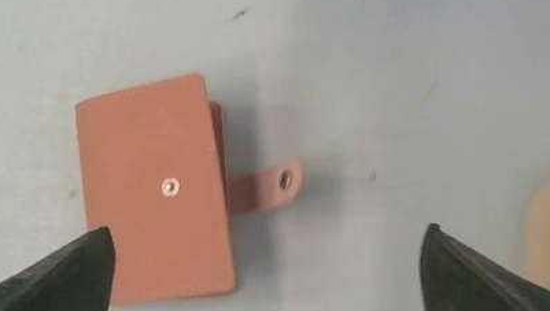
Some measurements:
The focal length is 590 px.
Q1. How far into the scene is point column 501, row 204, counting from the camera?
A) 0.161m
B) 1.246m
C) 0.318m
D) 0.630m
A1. C

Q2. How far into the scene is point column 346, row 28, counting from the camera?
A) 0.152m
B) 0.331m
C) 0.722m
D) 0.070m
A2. B

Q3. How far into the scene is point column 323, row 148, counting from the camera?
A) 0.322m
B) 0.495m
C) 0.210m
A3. A

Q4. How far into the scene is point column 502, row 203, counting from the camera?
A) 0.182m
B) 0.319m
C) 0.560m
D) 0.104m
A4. B

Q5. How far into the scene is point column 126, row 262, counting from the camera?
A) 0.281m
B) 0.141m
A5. A

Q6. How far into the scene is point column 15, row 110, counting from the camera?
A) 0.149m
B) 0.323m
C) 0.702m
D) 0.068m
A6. B

